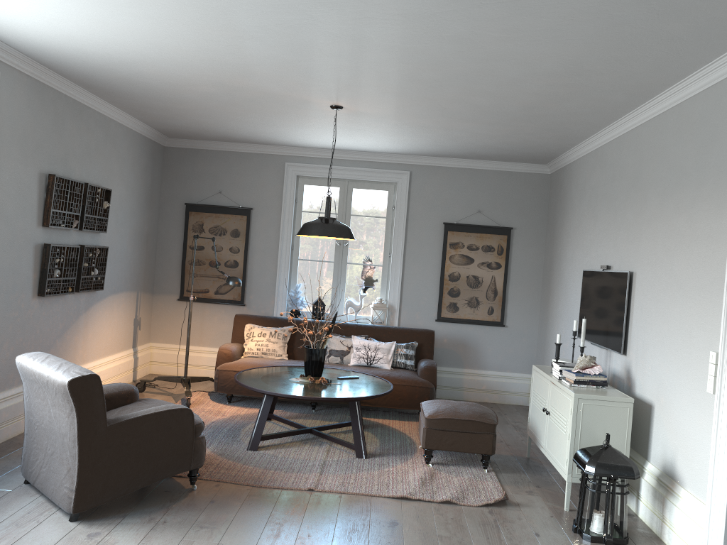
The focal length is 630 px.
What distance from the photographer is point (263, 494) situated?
12.8 ft

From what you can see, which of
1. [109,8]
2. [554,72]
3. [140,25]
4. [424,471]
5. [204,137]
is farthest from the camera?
[204,137]

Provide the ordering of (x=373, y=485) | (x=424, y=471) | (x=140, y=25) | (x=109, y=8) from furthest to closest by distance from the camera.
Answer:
1. (x=424, y=471)
2. (x=373, y=485)
3. (x=140, y=25)
4. (x=109, y=8)

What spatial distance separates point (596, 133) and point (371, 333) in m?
2.94

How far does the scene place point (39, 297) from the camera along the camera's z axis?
4.93 metres

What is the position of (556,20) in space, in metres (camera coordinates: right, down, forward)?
(0.94, -1.21, 3.06)

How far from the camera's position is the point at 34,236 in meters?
4.80

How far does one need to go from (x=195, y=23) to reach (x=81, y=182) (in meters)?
2.39

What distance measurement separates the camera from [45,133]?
191 inches

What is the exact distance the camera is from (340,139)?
21.4ft

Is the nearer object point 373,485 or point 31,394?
point 31,394

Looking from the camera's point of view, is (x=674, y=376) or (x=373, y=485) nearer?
(x=674, y=376)

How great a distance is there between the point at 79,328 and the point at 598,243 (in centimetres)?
460

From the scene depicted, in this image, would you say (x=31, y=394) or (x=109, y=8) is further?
(x=31, y=394)

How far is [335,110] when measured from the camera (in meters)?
5.27

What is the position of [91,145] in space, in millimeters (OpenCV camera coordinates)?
(-2411, -1092, 5576)

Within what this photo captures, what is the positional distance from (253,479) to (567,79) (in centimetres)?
327

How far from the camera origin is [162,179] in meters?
7.33

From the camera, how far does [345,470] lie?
445 centimetres

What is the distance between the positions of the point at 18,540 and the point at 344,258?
469 centimetres

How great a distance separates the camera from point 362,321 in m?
7.30

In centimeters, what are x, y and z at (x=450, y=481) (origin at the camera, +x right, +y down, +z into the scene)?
(61, 148, 438)

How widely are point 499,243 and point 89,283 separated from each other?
4.30 m
